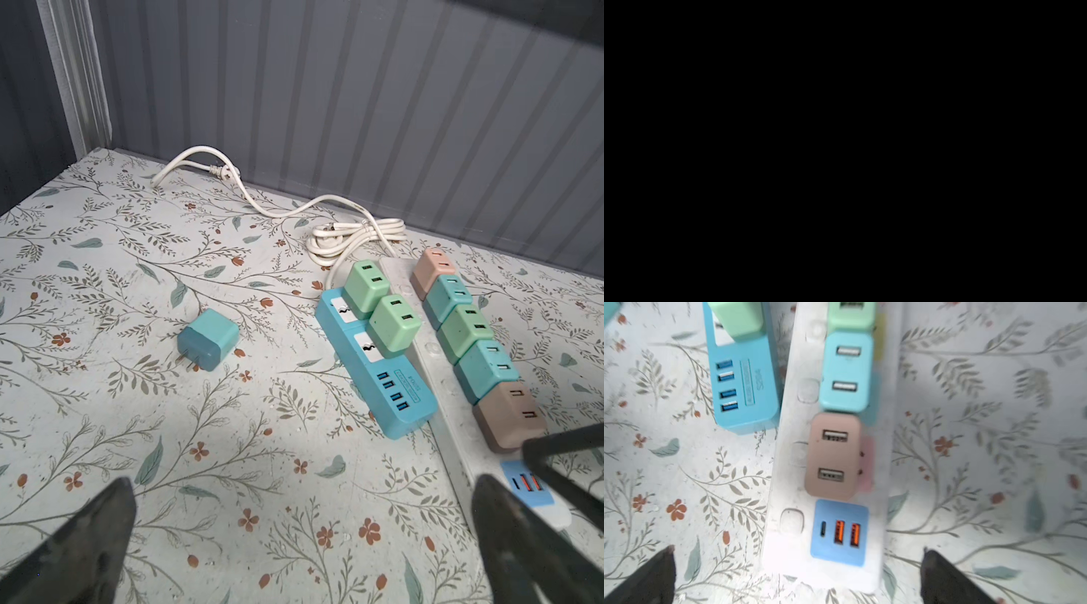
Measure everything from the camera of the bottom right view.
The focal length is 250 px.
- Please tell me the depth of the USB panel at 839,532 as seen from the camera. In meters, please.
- 0.166 m
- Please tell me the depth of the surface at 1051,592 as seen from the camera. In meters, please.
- 0.201 m
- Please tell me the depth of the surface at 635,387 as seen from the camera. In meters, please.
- 0.192 m
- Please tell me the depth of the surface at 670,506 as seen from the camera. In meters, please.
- 0.189 m
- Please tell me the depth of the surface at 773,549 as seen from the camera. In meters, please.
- 0.163 m
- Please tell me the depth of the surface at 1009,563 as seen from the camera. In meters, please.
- 0.200 m
